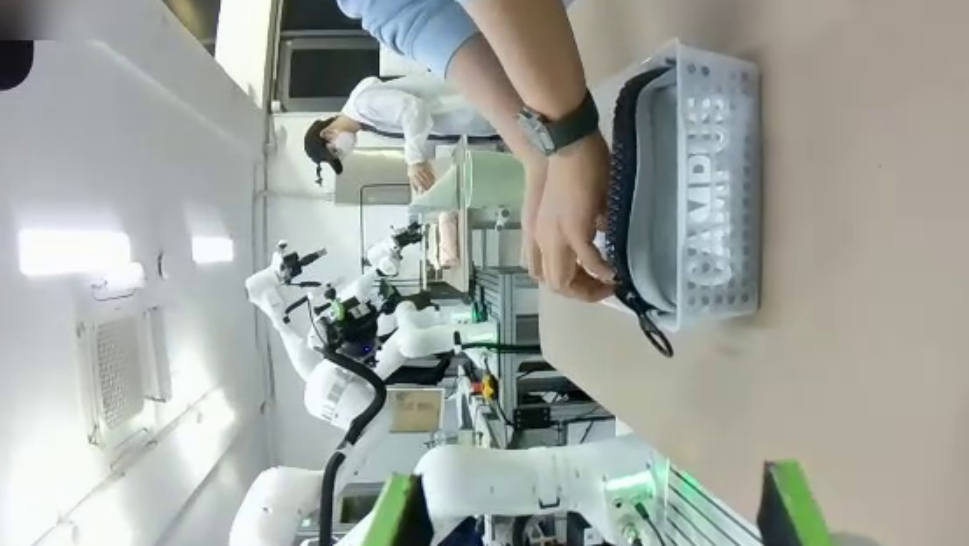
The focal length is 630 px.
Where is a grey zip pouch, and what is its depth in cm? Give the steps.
Pixel: (655, 198)
Opposite edges: (641, 74), (641, 328)
Span in pixels = 328 - 74 = 254 px
Real span ≈ 19.7 cm
Distance = focal length × real span / span in pixels = 630 × 19.7 / 254 = 48.9 cm
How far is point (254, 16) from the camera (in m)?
5.016
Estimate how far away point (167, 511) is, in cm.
284.6
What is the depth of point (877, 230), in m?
0.343
